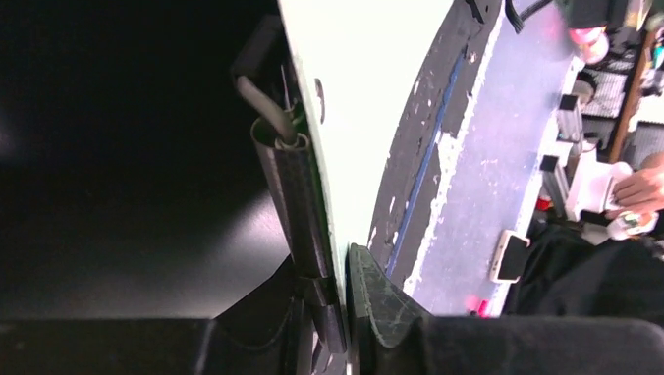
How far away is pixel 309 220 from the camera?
0.304ft

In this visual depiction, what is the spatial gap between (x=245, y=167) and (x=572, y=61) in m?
0.742

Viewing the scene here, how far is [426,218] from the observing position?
15.29 inches

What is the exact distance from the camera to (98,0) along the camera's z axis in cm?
13.5

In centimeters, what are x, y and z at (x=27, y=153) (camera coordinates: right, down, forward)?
(-9.2, -1.0, 12.8)

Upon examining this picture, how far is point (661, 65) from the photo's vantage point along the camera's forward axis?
3.197 m

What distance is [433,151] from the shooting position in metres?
0.366

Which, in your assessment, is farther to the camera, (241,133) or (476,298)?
(476,298)

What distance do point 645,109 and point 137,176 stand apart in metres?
3.934

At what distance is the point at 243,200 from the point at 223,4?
0.278ft

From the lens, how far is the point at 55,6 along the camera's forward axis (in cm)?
12.6

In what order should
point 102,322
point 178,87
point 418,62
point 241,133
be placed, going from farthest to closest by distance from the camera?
point 418,62 > point 241,133 > point 178,87 > point 102,322

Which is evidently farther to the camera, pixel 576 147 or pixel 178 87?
pixel 576 147

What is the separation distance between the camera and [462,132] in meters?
0.408

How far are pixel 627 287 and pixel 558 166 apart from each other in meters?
0.412

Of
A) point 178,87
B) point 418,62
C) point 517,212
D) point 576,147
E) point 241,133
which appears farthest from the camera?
point 576,147

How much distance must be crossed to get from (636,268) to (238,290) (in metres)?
1.051

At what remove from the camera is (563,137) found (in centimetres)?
82.5

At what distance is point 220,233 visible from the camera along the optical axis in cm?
19.4

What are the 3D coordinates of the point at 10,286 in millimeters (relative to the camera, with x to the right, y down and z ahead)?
(-101, 31, 132)

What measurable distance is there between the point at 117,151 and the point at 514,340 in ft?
0.488

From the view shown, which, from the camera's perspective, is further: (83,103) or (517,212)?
(517,212)

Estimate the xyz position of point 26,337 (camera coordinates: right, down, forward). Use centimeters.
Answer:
(-2.4, 1.2, 3.3)
